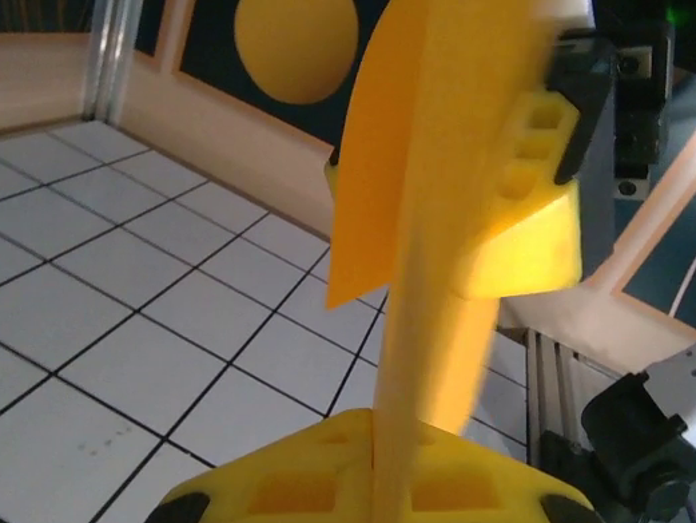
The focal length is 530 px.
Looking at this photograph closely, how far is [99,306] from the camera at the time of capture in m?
0.481

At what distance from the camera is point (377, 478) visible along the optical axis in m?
0.069

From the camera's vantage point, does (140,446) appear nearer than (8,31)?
Yes

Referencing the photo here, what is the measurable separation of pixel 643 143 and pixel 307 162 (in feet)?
2.064

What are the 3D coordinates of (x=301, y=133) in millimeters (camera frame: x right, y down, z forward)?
(-67, -184, 756)

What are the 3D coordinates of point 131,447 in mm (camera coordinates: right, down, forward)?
(-155, 133, 383)

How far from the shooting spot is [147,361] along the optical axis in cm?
45.1

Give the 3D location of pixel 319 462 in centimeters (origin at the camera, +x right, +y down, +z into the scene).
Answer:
(-0.4, 2.7, 7.3)

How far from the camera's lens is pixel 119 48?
76.4cm

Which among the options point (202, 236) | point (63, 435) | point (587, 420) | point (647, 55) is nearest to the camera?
point (647, 55)

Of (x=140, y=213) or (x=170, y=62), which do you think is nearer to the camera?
(x=140, y=213)

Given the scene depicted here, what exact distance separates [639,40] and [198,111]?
72.0 cm

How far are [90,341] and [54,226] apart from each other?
6.65 inches

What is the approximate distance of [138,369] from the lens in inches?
17.38

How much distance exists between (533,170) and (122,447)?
35.8 centimetres

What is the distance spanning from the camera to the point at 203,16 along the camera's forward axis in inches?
28.93

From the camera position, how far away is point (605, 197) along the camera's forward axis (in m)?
0.148

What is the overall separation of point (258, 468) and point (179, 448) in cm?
36.1

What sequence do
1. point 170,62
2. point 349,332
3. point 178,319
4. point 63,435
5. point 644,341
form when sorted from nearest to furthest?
point 63,435 < point 178,319 < point 349,332 < point 644,341 < point 170,62

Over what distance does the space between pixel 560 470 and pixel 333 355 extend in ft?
0.823

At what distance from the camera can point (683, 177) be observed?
2.044ft

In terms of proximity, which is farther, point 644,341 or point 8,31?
point 644,341

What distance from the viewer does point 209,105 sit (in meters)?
0.780
